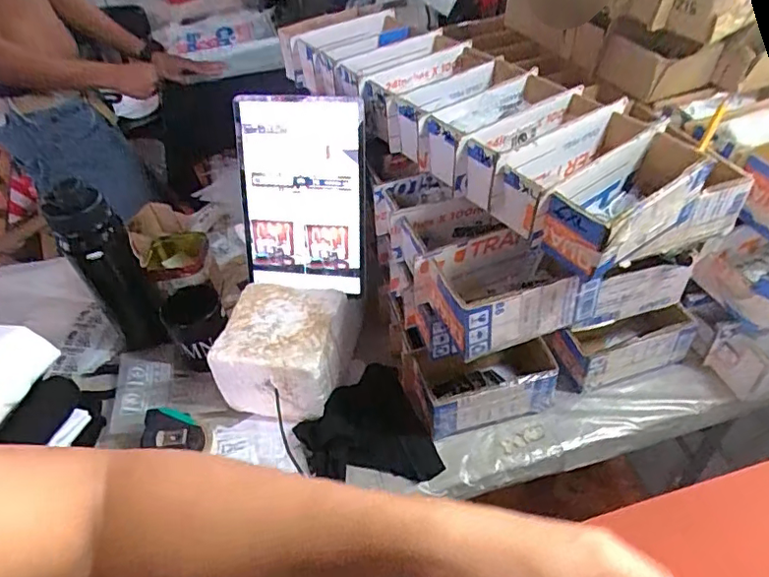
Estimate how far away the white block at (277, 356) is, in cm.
71.0
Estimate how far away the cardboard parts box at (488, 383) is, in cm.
67.4
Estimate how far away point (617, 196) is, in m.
0.498
